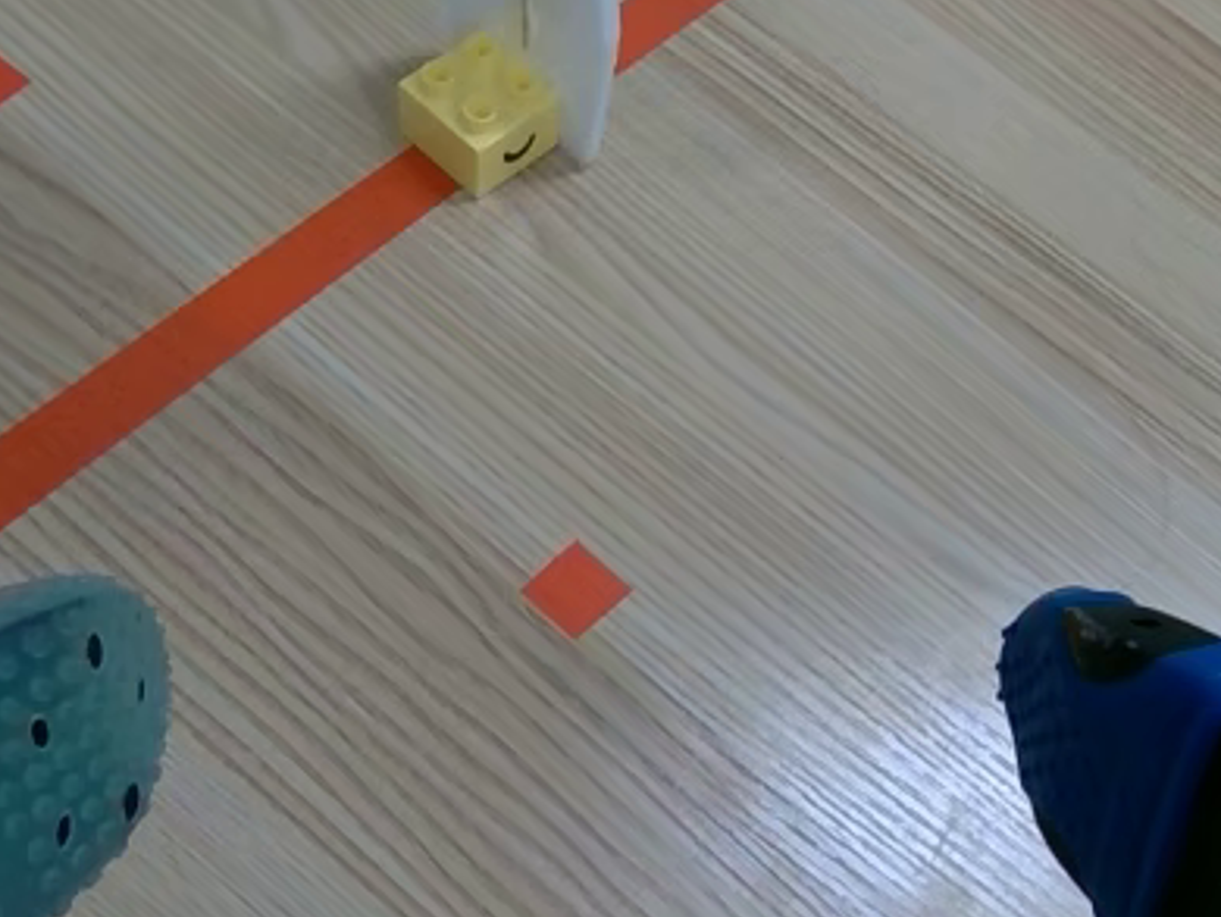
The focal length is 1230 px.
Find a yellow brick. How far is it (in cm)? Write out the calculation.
Location: (480, 107)
Edges: (430, 63), (532, 165)
Span in pixels = √((532 − 430)² + (165 − 63)²) = 144 px
Real span ≈ 3.8 cm
Distance = focal length × real span / span in pixels = 1230 × 3.8 / 144 = 32.5 cm
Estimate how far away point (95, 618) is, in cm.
10.9
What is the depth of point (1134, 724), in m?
0.100
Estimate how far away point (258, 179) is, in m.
0.335
